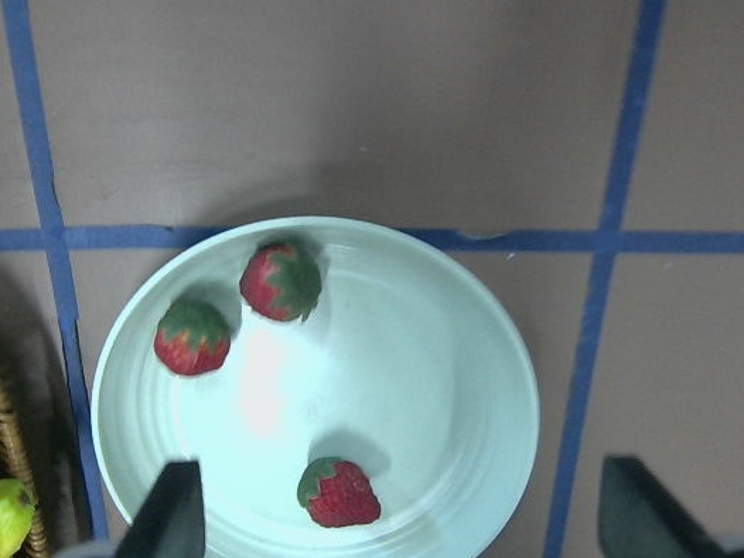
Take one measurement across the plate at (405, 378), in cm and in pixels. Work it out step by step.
Real span: about 19.1 cm
Edge pixels: (92, 415), (538, 415)
Span in the image = 538 - 92 = 446 px
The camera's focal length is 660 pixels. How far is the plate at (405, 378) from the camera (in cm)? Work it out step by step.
Distance = focal length * real span / span in the image = 660 * 19.1 / 446 = 28.3 cm
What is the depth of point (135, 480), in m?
0.304
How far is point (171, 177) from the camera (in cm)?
27.2
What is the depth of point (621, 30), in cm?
24.9
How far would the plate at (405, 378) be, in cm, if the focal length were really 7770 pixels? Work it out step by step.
Distance = focal length * real span / span in the image = 7770 * 19.1 / 446 = 332.8 cm
